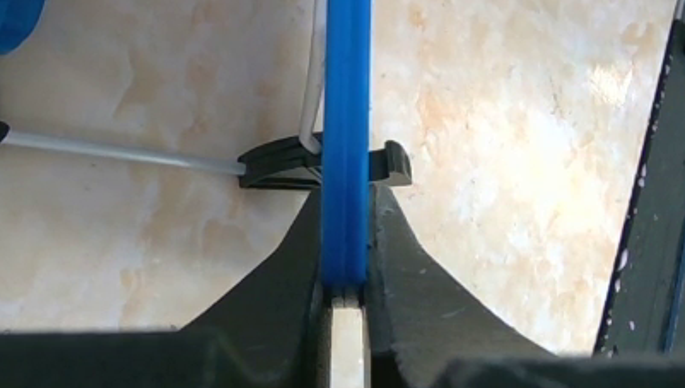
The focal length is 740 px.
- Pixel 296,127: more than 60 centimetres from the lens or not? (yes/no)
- no
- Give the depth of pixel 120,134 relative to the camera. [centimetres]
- ~27 centimetres
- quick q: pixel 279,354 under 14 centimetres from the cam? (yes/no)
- yes
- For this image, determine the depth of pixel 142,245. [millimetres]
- ~269 millimetres
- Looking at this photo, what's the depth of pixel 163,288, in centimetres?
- ~27 centimetres
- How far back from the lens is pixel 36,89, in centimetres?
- ~25 centimetres
